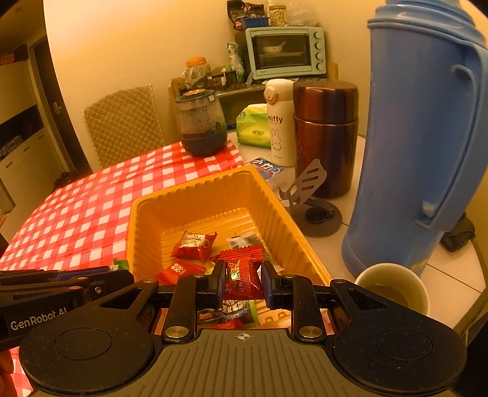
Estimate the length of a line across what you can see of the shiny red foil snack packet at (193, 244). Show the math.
Actual span ≈ 3.6 cm
Edges: (191, 258), (195, 233)
Span in pixels = √((195 - 191)² + (258 - 233)²) = 25 px
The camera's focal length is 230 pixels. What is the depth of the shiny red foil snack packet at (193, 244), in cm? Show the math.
Distance from the camera = focal length · actual span / span in pixels = 230 · 3.6 / 25 = 33.1 cm
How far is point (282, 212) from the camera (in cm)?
28.4
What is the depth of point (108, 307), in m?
0.066
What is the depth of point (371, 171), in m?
0.204
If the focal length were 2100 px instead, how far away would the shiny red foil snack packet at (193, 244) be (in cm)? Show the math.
Distance from the camera = focal length · actual span / span in pixels = 2100 · 3.6 / 25 = 302.4 cm
